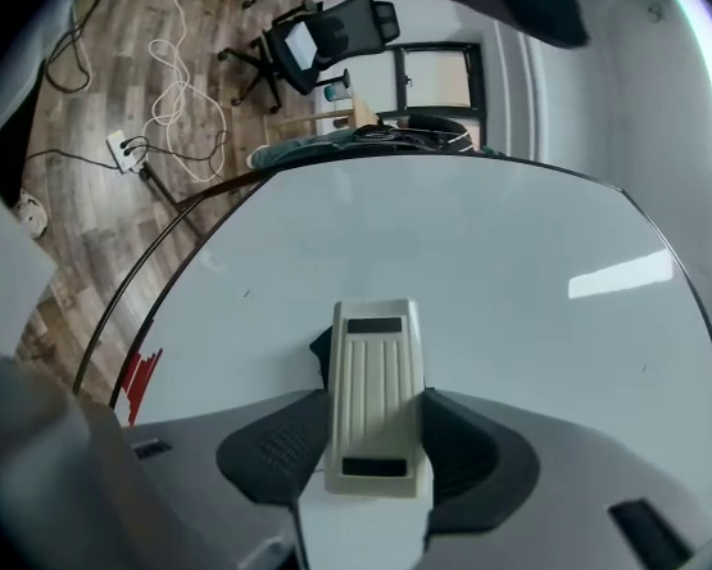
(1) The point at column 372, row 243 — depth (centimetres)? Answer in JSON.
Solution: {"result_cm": 19.4}
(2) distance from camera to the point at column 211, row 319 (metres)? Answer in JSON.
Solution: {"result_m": 0.189}
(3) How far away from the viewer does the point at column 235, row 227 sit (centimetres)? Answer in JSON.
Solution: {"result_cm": 31.2}
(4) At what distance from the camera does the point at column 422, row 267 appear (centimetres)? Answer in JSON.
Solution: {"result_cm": 15.9}
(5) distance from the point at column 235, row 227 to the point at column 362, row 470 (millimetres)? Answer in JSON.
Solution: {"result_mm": 375}
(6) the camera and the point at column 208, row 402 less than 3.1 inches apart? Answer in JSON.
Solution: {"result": false}
